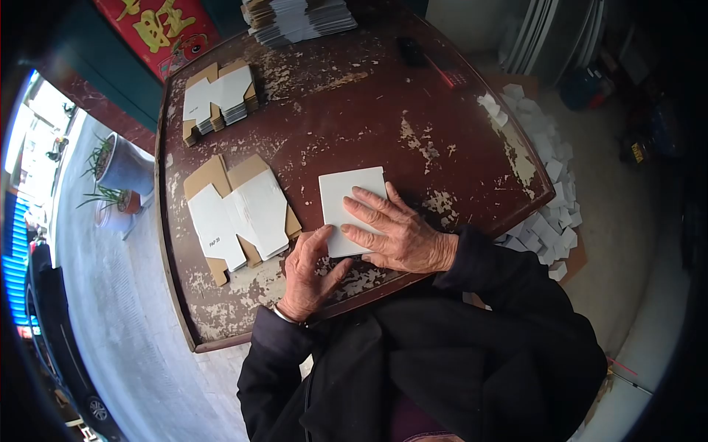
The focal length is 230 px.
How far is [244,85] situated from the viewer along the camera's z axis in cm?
41.4

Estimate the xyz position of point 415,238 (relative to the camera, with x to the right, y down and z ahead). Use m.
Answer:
(0.082, 0.023, 0.273)

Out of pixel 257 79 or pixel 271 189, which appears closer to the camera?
pixel 271 189

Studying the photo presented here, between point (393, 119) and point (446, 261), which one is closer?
point (446, 261)

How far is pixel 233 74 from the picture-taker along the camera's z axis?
0.43m

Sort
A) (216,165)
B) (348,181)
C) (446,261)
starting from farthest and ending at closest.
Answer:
1. (216,165)
2. (348,181)
3. (446,261)

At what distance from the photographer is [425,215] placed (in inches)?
15.08

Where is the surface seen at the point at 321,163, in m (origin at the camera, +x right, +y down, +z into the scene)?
(-0.052, -0.105, 0.410)

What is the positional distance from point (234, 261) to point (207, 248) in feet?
0.23

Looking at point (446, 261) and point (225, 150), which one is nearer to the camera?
point (446, 261)

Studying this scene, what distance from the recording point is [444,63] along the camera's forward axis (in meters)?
0.44

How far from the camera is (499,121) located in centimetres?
41.2

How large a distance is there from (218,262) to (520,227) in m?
1.21

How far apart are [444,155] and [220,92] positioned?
1.719 ft

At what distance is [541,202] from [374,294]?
15.97 inches

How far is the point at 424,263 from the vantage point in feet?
0.92

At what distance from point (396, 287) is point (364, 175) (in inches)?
7.19

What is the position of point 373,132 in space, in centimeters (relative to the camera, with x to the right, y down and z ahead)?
(4.7, -17.1, 41.6)

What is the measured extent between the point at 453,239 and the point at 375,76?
0.40 metres

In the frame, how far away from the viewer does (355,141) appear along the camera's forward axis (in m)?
0.41

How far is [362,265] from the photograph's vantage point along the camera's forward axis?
37.5 cm

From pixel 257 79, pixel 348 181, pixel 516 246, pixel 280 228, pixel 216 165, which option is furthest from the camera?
pixel 516 246

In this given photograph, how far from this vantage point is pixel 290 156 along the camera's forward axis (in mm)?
414
